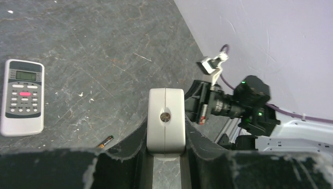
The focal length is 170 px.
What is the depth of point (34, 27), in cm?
34.8
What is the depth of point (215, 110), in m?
0.404
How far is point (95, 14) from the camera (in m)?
0.463
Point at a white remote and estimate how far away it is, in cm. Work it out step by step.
Pixel: (22, 98)
Edges: (21, 135), (22, 60)
Apparent size = √((22 - 21)² + (135 - 60)²) = 75 px
Real size ≈ 13.3 cm
Distance = focal length × real size / apparent size = 170 × 13.3 / 75 = 30.1 cm
